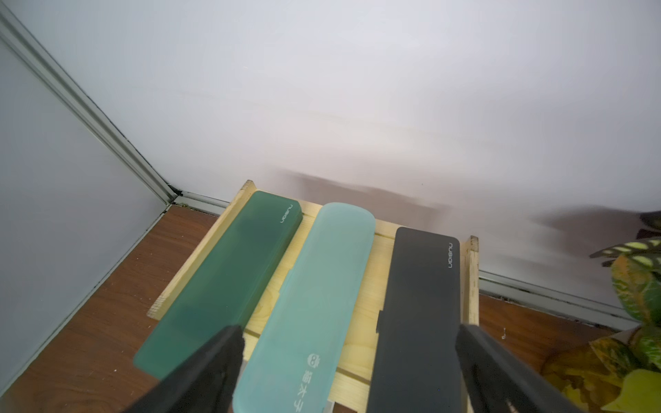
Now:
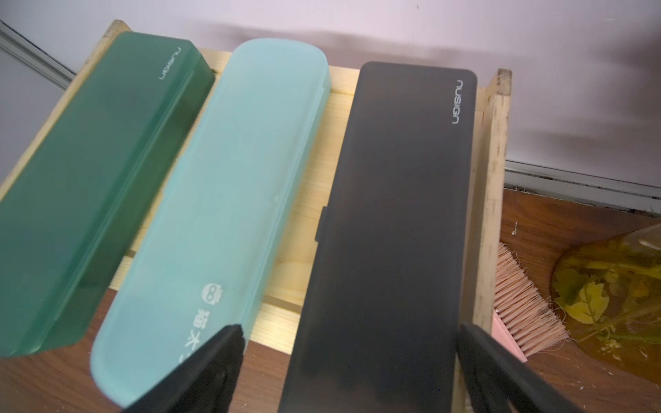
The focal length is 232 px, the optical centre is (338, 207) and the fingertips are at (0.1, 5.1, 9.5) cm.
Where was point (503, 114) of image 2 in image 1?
[475, 262]
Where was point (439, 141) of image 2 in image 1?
[442, 278]
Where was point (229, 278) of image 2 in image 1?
[324, 351]
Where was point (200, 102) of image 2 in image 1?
[294, 231]
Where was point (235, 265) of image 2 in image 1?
[327, 343]
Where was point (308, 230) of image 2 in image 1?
[363, 323]
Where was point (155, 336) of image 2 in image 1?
[277, 388]
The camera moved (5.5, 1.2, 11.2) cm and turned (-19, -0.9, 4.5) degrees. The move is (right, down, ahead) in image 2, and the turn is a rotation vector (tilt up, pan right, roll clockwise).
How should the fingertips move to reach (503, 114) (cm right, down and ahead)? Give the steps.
Same point in image 1: (475, 262)
Lens distortion: small, but non-square pixels can throw off triangulation
Estimated depth ≈ 13.7 cm
Right of the camera ≈ 9.7 cm
Down from the camera ≈ -5.1 cm
From the fingertips = (right, down, depth) - fingertips = (9.7, -5.1, 13.7) - (0.1, 5.1, 9.5) = (9.6, -10.2, 4.2) cm
Would the fingertips close on that exact spot? no
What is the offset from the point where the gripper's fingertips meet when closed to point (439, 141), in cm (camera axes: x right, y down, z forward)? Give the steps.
Same point in image 1: (442, 278)
Lens distortion: small, but non-square pixels can throw off triangulation
Estimated depth ≈ 12.6 cm
Right of the camera ≈ 5.5 cm
Down from the camera ≈ -3.3 cm
From the fingertips = (right, down, depth) - fingertips = (5.5, -3.3, 12.6) - (0.1, 5.1, 9.5) = (5.4, -8.4, 3.1) cm
Would the fingertips close on that exact spot? no
